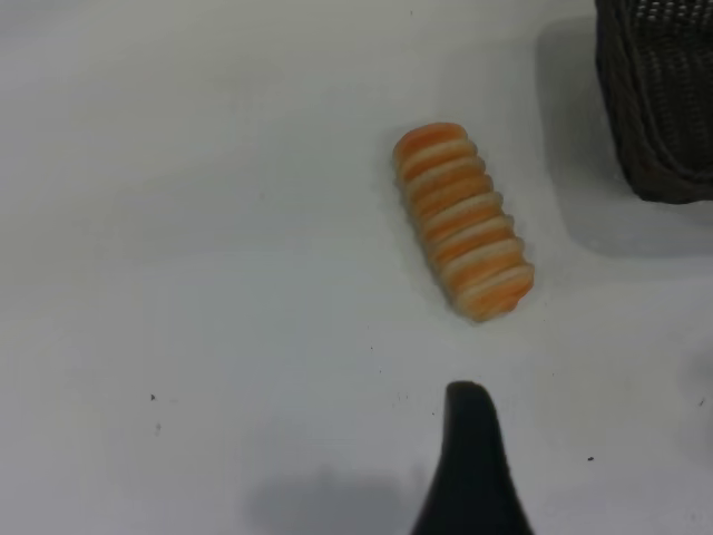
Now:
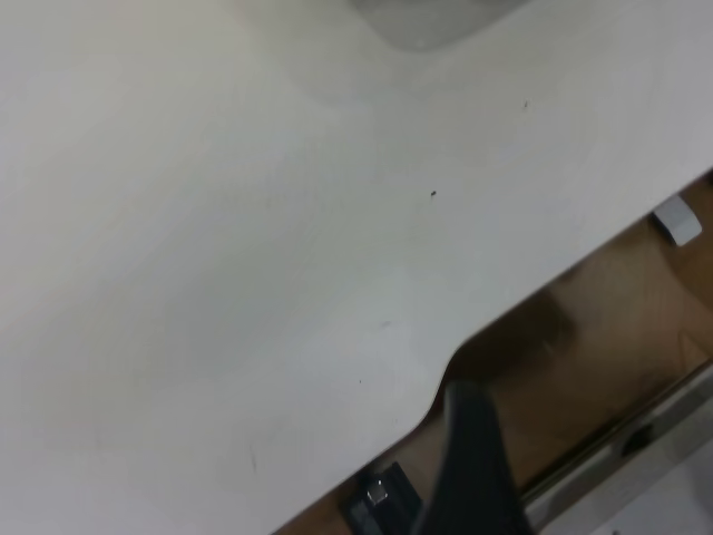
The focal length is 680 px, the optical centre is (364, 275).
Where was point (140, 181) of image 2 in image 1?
[323, 356]
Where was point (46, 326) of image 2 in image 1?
[205, 466]
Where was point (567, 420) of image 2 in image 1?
out of view
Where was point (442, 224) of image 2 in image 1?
[584, 496]
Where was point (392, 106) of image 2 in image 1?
[569, 361]
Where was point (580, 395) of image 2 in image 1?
out of view
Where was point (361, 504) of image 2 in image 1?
out of view
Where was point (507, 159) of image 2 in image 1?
[664, 453]
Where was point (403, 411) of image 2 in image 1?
out of view
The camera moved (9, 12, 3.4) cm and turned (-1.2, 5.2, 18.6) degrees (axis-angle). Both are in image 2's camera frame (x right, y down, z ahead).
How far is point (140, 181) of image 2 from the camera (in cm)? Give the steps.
Match in image 1: (323, 356)
Lens distortion: small
With the camera's turn undone = (323, 356) rotated by (1.2, -5.2, -18.6) degrees = (288, 361)
Disparity in y = 361 - 181 = 180 px
Pixels from centre = 361 - 275 = 86 px
Depth = (focal length × move down - pixels from centre × move ahead) / disparity = (680 × 12 - 86 × 3.4) / 180 = (8160 - 292.4) / 180 = 7867.6 / 180 = 43.7 cm
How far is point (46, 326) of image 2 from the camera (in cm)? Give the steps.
Match in image 1: (205, 466)
Lens distortion: small
With the camera's turn undone = (205, 466) rotated by (1.2, -5.2, -18.6) degrees = (210, 506)
Disparity in y = 506 - 326 = 180 px
Pixels from centre = 506 - 275 = 231 px
Depth = (focal length × move down - pixels from centre × move ahead) / disparity = (680 × 12 - 231 × 3.4) / 180 = (8160 - 785.4) / 180 = 7374.6 / 180 = 41.0 cm
